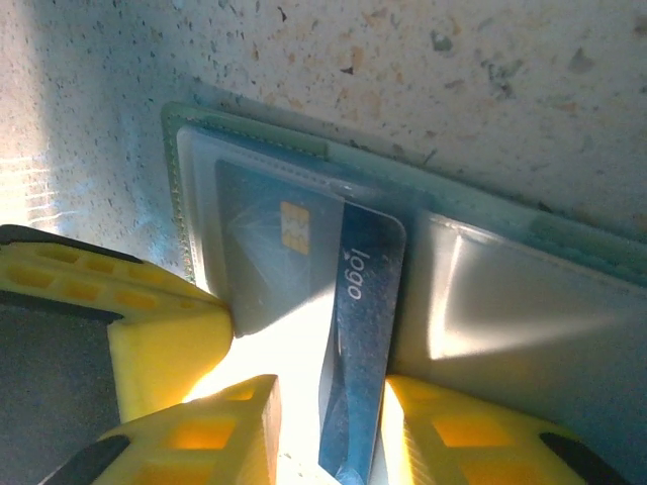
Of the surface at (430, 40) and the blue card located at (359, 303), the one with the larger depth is the blue card located at (359, 303).
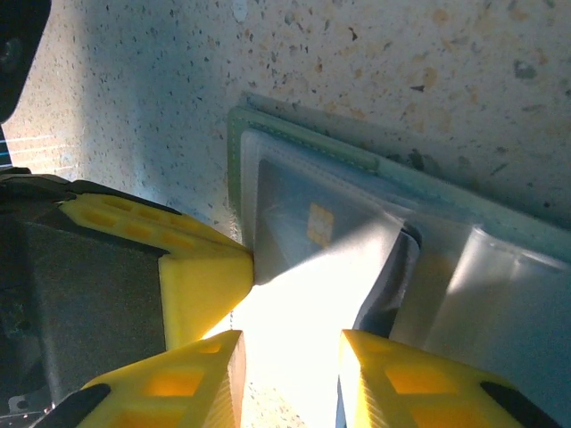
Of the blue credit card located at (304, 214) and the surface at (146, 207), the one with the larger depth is the surface at (146, 207).
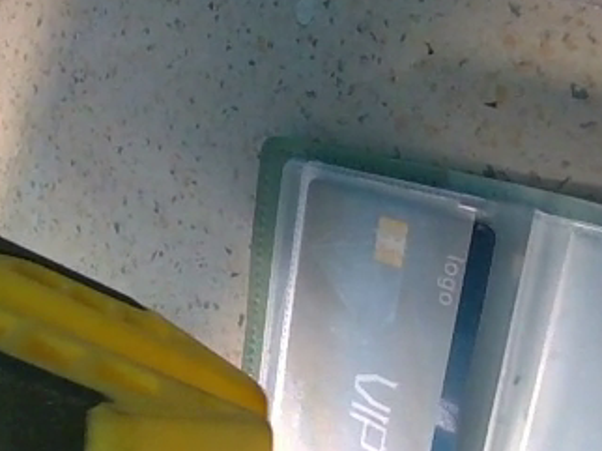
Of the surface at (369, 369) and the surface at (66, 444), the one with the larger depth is the surface at (369, 369).
